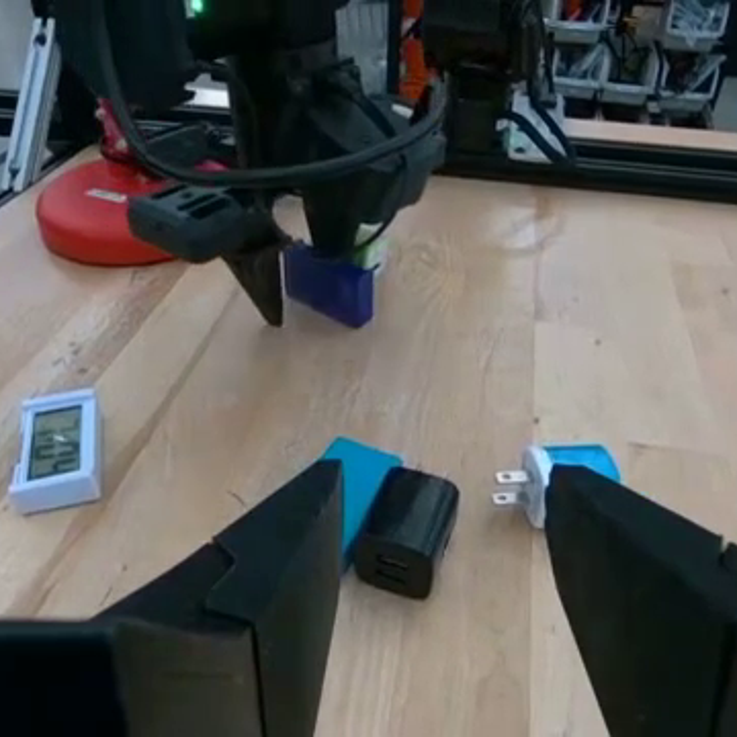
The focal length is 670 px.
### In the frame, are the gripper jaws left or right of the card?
right

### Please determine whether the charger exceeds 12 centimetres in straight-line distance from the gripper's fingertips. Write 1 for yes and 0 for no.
1

